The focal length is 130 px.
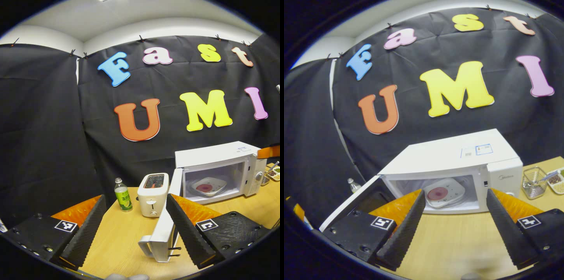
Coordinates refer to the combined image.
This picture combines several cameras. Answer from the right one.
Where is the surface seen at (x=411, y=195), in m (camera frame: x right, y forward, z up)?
(-0.018, 0.132, -0.072)

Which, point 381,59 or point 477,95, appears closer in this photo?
point 477,95

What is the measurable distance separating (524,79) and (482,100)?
0.293 m

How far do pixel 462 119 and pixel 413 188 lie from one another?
0.450m

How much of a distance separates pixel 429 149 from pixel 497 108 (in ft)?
1.361

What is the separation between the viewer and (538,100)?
1.383ft

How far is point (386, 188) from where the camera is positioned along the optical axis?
371 millimetres

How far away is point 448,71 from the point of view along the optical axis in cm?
57.9

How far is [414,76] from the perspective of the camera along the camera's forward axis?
0.624 meters

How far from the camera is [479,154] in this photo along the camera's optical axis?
0.311 meters

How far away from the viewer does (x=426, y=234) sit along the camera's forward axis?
1.023 feet

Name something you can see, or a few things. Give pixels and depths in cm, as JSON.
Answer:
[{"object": "food plate", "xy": [444, 192], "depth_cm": 44.5}, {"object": "microwave", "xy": [457, 171], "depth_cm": 28.5}]

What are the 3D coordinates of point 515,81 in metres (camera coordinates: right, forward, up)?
(0.451, 0.452, 0.361)

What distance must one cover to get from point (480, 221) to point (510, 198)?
0.325 m

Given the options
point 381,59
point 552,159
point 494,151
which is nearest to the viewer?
point 494,151

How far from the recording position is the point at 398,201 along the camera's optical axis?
0.117 metres

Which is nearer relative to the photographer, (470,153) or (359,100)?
(470,153)

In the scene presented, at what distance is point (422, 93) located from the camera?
0.640m
